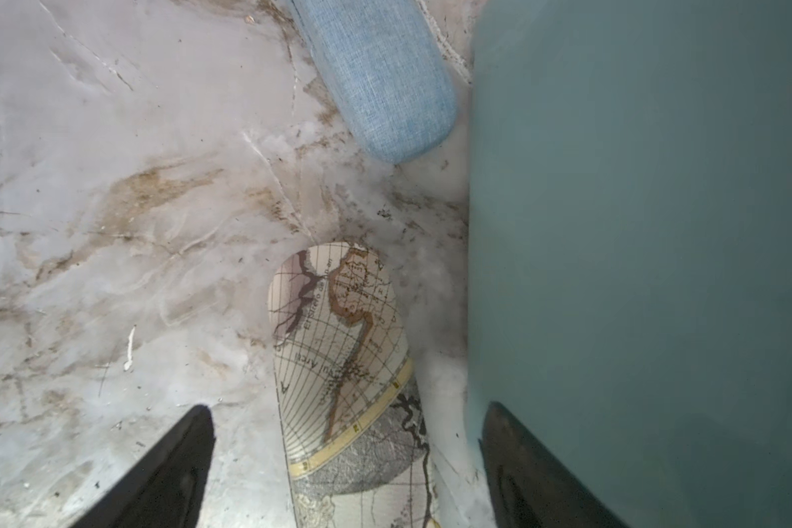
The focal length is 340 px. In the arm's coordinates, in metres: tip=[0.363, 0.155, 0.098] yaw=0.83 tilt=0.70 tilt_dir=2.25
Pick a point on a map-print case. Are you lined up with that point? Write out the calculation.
Map-print case: pixel (344, 358)
Spot straight below the gripper: (336, 389)
Error right in the picture ≈ 0.003 m
Error up in the picture ≈ 0.011 m
Picture right, in the arm's axes = (cos(yaw), sin(yaw)) = (cos(0.83), sin(0.83)) = (0.675, 0.738)
Picture up, in the arm's axes = (-sin(yaw), cos(yaw)) = (-0.738, 0.675)
Move = error right × picture right + error up × picture up = 0.003 × (0.675, 0.738) + 0.011 × (-0.738, 0.675) = (-0.006, 0.010) m
New position = tip + move = (0.363, 0.155) + (-0.006, 0.010) = (0.357, 0.165) m
Distance to move = √((-0.006)² + 0.010²) = 0.012 m
Lined up (within 0.02 m)? 0.012 < 0.02, so yes
